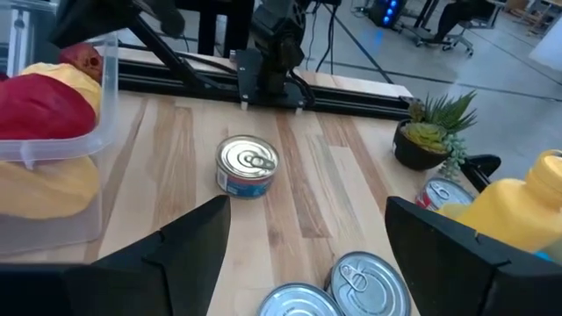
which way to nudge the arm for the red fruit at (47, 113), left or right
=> The red fruit at (47, 113)? left.
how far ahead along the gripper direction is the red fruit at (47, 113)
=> Looks like 10.0 cm.
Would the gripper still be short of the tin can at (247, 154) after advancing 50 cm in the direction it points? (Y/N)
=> N
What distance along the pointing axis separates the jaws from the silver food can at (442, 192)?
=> 29.7 cm ahead.
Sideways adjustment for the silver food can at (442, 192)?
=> Maybe 23.6 cm right.
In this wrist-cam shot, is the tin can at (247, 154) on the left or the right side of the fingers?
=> Left.
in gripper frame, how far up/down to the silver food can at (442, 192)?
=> You'd move 14.6 cm down.
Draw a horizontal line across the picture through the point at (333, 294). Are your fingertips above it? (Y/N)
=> Y.
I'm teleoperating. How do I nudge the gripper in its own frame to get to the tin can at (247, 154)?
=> The gripper should go 5.7 cm left, 7.3 cm down and 26.5 cm forward.
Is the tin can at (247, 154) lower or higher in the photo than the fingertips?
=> In the photo, the tin can at (247, 154) appears higher than the fingertips.
